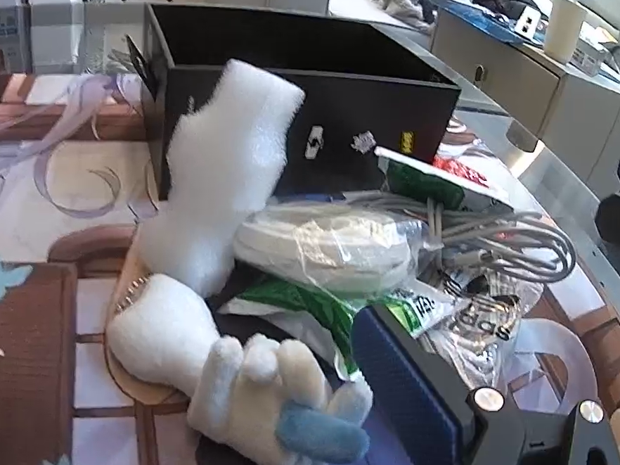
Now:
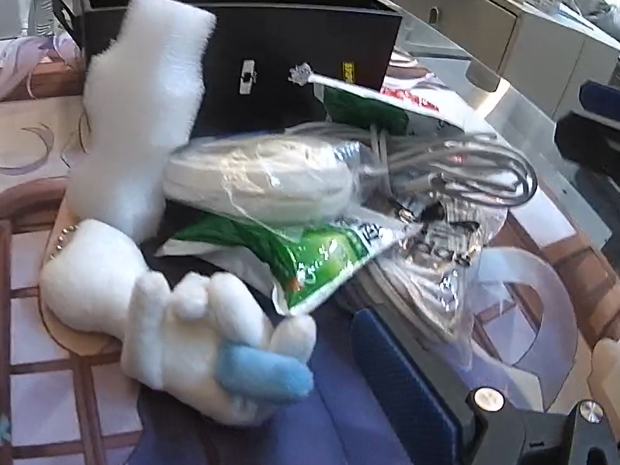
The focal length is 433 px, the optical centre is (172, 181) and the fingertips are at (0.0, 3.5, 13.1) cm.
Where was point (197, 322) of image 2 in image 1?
[266, 385]
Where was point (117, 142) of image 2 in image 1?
[197, 203]
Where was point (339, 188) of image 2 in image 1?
[399, 262]
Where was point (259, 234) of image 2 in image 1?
[323, 301]
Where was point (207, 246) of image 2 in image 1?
[271, 308]
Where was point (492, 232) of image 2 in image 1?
[529, 305]
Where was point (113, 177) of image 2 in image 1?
[188, 236]
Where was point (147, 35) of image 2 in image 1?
[239, 104]
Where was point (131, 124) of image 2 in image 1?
[213, 187]
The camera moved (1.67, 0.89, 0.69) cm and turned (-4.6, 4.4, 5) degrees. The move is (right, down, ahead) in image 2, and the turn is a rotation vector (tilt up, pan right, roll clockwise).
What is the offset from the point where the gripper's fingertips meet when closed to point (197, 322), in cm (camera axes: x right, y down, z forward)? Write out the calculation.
Match in image 1: (266, 385)
Lens distortion: too large to triangulate
Depth by eye ≈ 11.3 cm
Right of the camera = (x − centre x) × depth / focal length = (197 − 172) × 11.3 / 433 = 0.7 cm
Down from the camera = (y − centre y) × depth / focal length = (322 − 181) × 11.3 / 433 = 3.7 cm
From the fingertips = (right, down, depth) − fingertips = (0.7, 3.7, 11.3) − (0.0, 3.5, 13.1) = (0.7, 0.2, -1.8) cm
Between the fingers? yes
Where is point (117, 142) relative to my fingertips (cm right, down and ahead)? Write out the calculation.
Match in image 1: (197, 203)
Lens distortion: small
Without the rotation = (197, 203) rotated by (4.6, -4.4, -5) degrees = (164, 167)
Disparity in x = 164 − 117 = 47 px
Pixels from centre = 164 − 172 = -8 px
Depth = (focal length × move right − pixels from centre × move ahead) / disparity = (433 × 1.67 − (-8) × 0.69) / 47 = (723.11 − (-5.52)) / 47 = 728.63 / 47 = 15.5 cm
Right of the camera = (x − centre x) × depth / focal length = (117 − 172) × 15.5 / 433 = -2.0 cm
Down from the camera = (y − centre y) × depth / focal length = (142 − 181) × 15.5 / 433 = -1.4 cm
From the fingertips = (right, down, depth) − fingertips = (-2.0, -1.4, 15.5) − (0.0, 3.5, 13.1) = (-2.0, -4.9, 2.4) cm
Between the fingers? no
